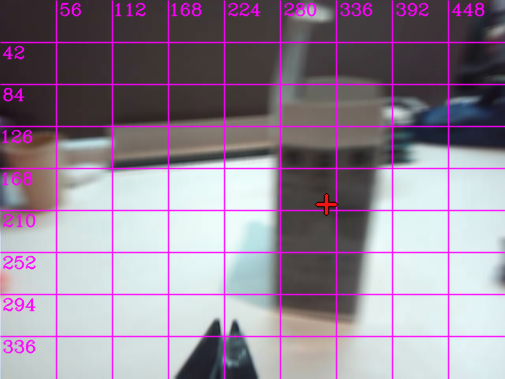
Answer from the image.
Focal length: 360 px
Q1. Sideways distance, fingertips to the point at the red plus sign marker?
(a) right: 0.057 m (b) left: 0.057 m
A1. (a) right: 0.057 m

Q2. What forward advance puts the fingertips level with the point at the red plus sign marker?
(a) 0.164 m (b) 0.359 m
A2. (a) 0.164 m

